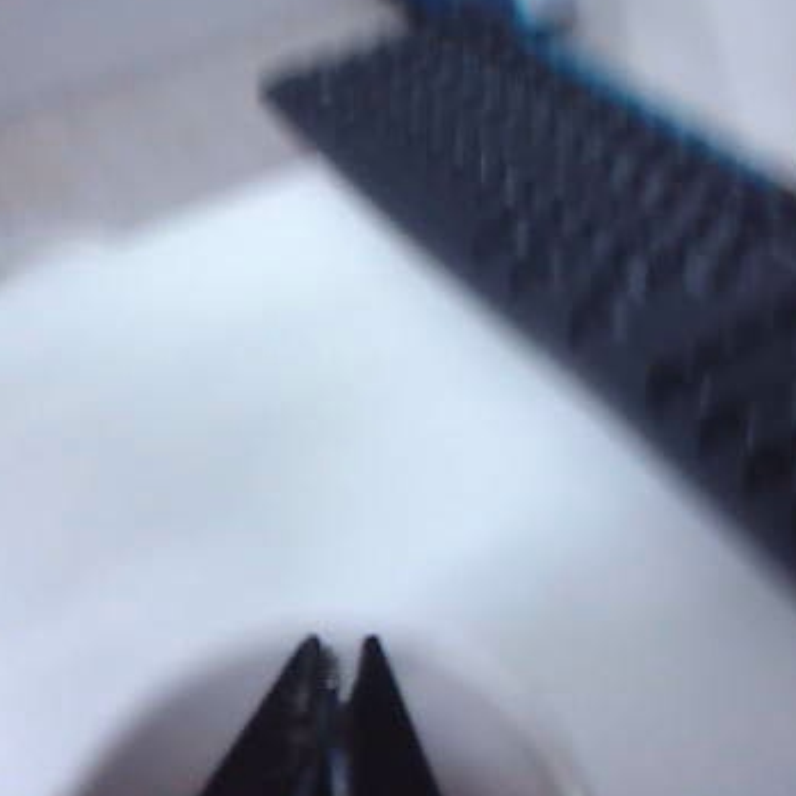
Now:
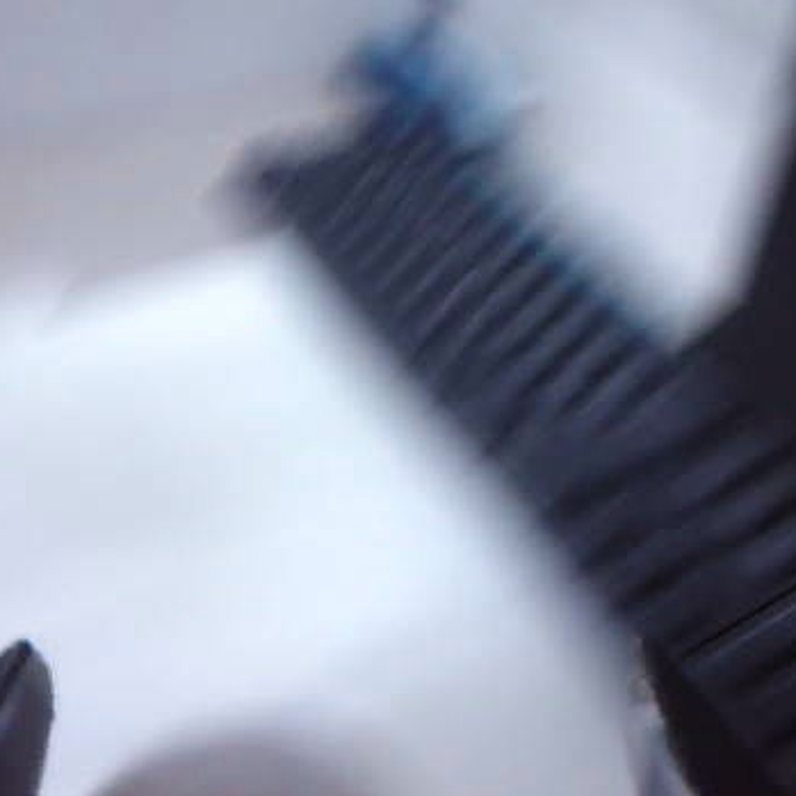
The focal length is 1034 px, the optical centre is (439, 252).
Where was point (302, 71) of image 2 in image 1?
out of view
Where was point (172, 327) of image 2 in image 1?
[213, 266]
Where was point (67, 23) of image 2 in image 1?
out of view
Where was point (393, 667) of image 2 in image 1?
[491, 590]
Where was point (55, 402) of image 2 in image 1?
[98, 358]
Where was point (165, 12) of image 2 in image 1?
out of view
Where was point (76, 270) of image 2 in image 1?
[116, 229]
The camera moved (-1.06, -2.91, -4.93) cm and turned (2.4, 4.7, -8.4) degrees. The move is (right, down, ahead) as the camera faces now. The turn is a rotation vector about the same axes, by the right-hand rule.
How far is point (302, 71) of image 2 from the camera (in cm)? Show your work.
In image 1: out of view, so can't triangulate
Depth ≈ 75.9 cm
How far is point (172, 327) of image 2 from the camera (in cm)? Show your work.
In image 1: (213, 266)
Lens distortion: small
Without the rotation = (213, 266) rotated by (-2.4, -4.7, 8.4) degrees = (120, 270)
Shift in y = 270 - 327 = -57 px
Pixels from centre = 270 - 252 = 18 px
Depth = (focal length × move down - pixels from centre × move ahead) / shift = (1034 × (-2.91) - 18 × (-4.93)) / (-57) = (-3008.94 - (-88.74)) / (-57) = -2920.2 / (-57) = 51.2 cm
